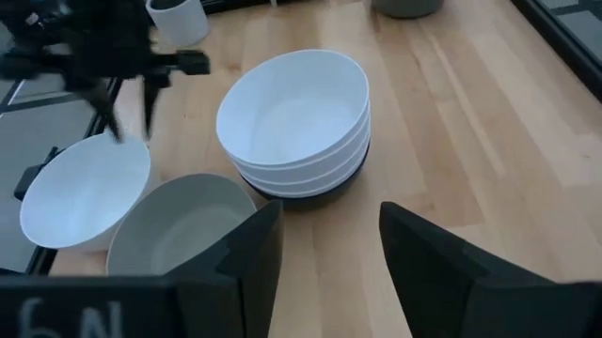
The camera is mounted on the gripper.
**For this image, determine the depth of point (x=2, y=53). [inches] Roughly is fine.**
10 inches

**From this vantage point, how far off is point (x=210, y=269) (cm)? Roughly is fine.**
6 centimeters

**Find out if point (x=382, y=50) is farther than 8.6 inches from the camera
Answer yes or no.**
yes

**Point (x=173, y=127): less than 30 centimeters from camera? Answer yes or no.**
no

